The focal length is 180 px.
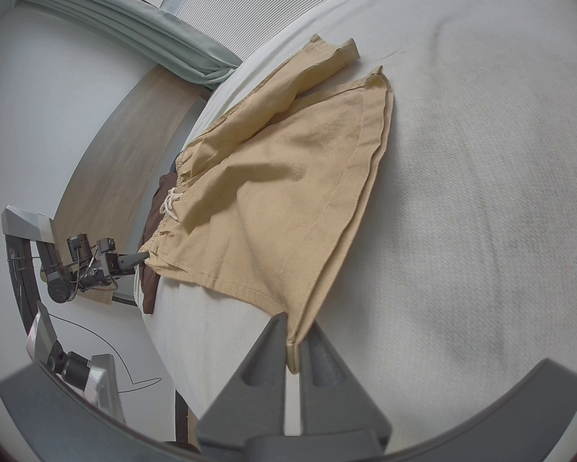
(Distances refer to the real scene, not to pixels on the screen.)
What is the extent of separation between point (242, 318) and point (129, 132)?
46.14 inches

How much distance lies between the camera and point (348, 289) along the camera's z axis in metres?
0.108

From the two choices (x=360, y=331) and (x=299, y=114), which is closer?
(x=360, y=331)

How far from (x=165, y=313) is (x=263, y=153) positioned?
14.17 inches

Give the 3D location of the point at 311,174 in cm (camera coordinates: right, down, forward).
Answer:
(1.8, -4.5, 14.4)

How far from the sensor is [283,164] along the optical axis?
0.161 meters

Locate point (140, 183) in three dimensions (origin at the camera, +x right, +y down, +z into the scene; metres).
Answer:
(-0.772, -0.237, 0.783)

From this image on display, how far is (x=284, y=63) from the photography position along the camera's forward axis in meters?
0.292

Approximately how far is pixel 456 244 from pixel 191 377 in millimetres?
310

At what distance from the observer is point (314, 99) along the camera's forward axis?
17.4cm

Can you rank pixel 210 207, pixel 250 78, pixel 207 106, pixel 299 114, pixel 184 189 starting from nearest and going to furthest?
pixel 299 114
pixel 210 207
pixel 184 189
pixel 250 78
pixel 207 106

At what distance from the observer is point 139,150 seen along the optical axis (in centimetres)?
77.6

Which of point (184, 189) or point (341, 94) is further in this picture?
point (184, 189)

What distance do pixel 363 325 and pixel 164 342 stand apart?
383mm

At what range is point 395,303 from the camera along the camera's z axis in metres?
0.087

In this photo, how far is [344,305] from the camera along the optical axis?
0.348 ft

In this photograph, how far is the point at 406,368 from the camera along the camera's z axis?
0.071m

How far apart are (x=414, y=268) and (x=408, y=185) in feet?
0.164

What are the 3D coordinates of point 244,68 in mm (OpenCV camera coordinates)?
(-230, -818, 716)

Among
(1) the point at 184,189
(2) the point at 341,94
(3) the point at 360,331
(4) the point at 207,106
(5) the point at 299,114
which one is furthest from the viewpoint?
(4) the point at 207,106

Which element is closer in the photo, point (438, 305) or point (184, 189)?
point (438, 305)

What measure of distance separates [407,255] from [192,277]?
9.53 inches

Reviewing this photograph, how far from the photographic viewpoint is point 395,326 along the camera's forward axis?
83 mm
